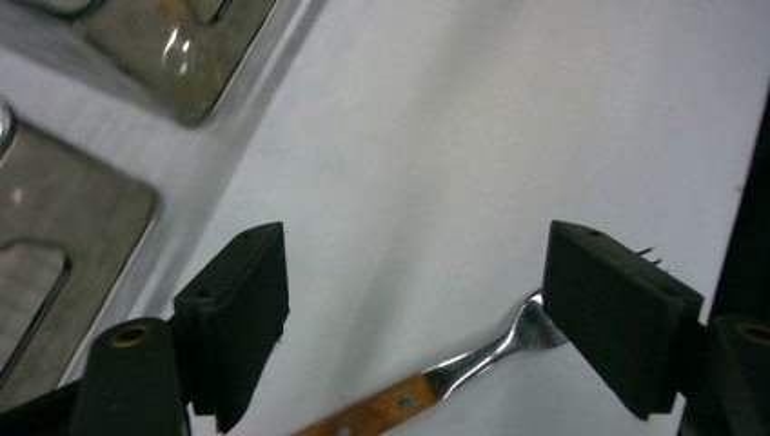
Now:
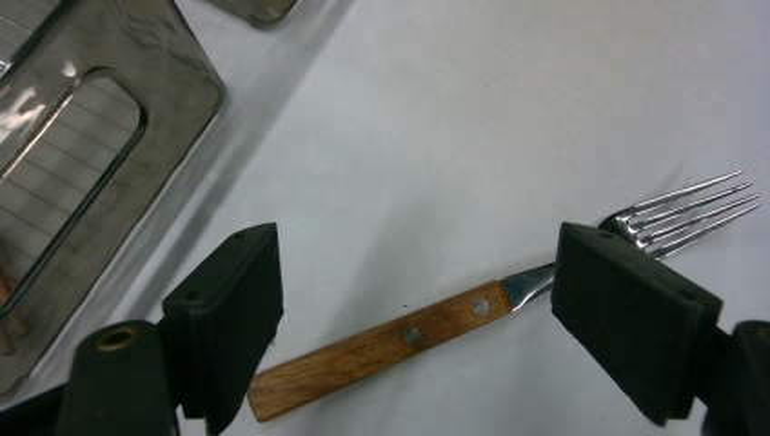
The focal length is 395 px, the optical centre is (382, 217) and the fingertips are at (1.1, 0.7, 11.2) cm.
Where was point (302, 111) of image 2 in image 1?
[233, 209]
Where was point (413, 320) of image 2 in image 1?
[344, 420]
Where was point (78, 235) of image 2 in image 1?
[18, 374]
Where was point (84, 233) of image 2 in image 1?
[24, 371]
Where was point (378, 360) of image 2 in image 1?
out of view
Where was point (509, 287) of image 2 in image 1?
[434, 379]
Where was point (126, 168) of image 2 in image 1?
[57, 306]
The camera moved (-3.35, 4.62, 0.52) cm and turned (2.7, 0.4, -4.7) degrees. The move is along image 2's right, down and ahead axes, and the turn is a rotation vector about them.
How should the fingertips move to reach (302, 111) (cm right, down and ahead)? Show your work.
In image 1: (233, 209)
Lens distortion: small
Corrected for the turn = (233, 209) rotated by (-2.7, -0.4, 4.7) degrees = (230, 215)
Parallax in y = 215 - 111 = 104 px
Pixels from centre = 215 - 217 = -2 px
Depth = (focal length × move down - pixels from centre × move ahead) / parallax = (395 × 4.62 - (-2) × 0.52) / 104 = (1824.9 - (-1.04)) / 104 = 1825.94 / 104 = 17.6 cm
Right of the camera = (x - centre x) × depth / focal length = (302 - 382) × 17.6 / 395 = -3.6 cm
Down from the camera = (y - centre y) × depth / focal length = (111 - 217) × 17.6 / 395 = -4.7 cm
From the fingertips = (right, down, depth) - fingertips = (-3.6, -4.7, 17.6) - (1.1, 0.7, 11.2) = (-4.7, -5.4, 6.4) cm
Would closing now pinch that exact spot? no
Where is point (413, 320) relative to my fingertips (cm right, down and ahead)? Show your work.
In image 1: (344, 420)
Lens distortion: small
Corrected for the turn = (344, 420) rotated by (-2.7, -0.4, 4.7) degrees = (322, 440)
Parallax in y = 440 - 320 = 120 px
Pixels from centre = 440 - 217 = 223 px
Depth = (focal length × move down - pixels from centre × move ahead) / parallax = (395 × 4.62 - 223 × 0.52) / 120 = (1824.9 - 115.96) / 120 = 1708.94 / 120 = 14.2 cm
Right of the camera = (x - centre x) × depth / focal length = (413 - 382) × 14.2 / 395 = 1.1 cm
Down from the camera = (y - centre y) × depth / focal length = (320 - 217) × 14.2 / 395 = 3.7 cm
From the fingertips = (right, down, depth) - fingertips = (1.1, 3.7, 14.2) - (1.1, 0.7, 11.2) = (0.0, 3.0, 3.0) cm
Would closing now pinch that exact spot? no
